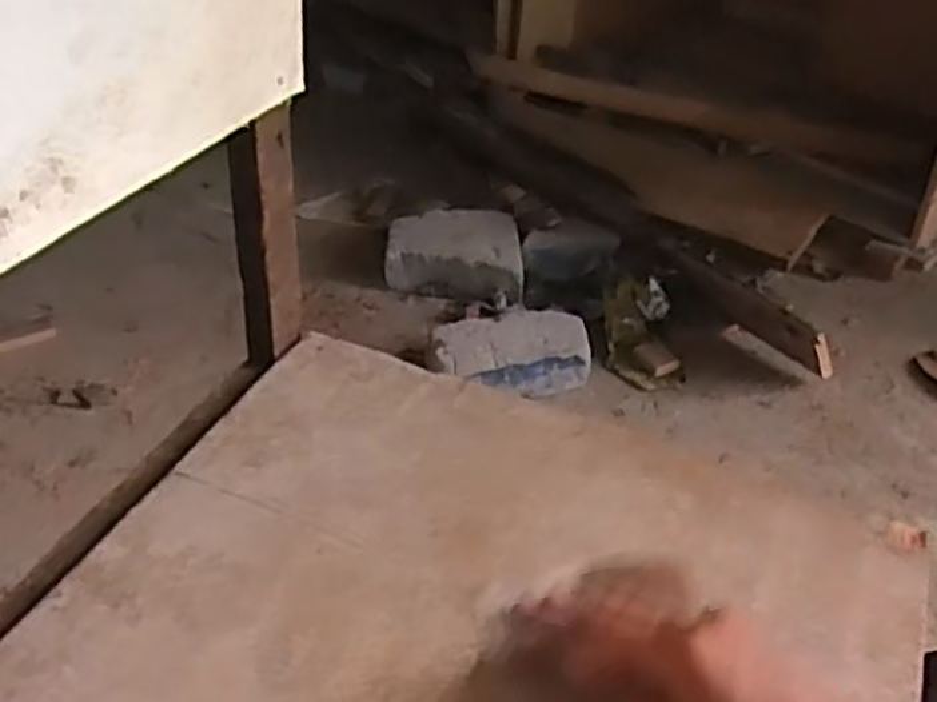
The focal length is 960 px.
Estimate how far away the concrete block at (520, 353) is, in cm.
124.7
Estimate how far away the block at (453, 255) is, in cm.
144.3
